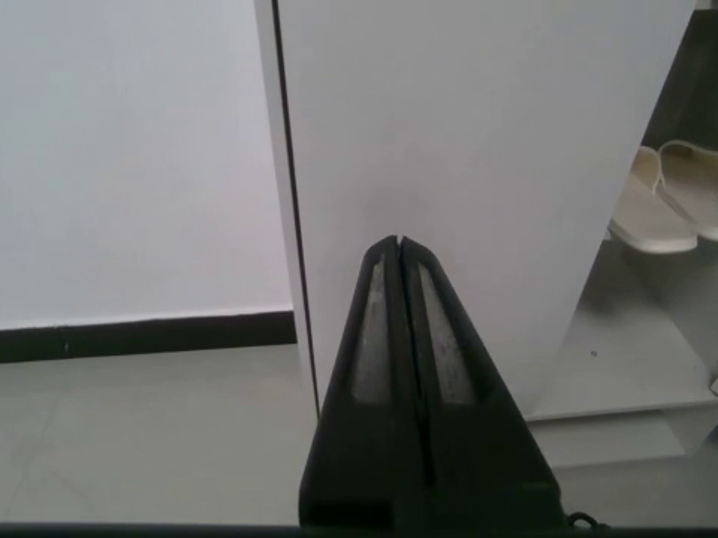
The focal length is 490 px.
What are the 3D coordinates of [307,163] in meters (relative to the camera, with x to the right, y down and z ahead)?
(-0.037, -0.076, 0.353)

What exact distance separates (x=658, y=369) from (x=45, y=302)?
37.65 inches

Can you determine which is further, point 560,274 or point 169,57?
point 169,57

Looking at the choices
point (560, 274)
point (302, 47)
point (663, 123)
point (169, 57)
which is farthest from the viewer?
point (663, 123)

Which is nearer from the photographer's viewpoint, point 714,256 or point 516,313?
point 516,313

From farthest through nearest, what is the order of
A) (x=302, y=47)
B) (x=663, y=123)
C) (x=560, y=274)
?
(x=663, y=123) → (x=560, y=274) → (x=302, y=47)

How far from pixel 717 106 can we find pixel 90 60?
2.599 ft

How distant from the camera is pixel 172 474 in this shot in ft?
2.399

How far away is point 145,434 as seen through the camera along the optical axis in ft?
2.552

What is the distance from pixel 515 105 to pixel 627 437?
64.2cm

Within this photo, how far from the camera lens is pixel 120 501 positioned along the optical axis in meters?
0.701

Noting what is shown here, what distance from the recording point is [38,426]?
2.580ft

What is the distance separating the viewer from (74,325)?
33.12 inches

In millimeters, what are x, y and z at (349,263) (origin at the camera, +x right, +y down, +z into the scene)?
(-8, -4, 420)

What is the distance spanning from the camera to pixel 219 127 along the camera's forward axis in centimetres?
65.2

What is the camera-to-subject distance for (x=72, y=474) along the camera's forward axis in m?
0.729

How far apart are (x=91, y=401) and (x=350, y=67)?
760mm

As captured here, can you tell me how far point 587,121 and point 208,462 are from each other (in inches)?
27.02

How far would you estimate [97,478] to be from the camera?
0.725 m

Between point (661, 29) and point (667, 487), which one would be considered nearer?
point (661, 29)

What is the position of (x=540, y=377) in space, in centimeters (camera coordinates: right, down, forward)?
(21.2, 12.7, 57.0)

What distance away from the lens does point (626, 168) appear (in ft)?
1.283

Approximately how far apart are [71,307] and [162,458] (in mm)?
300
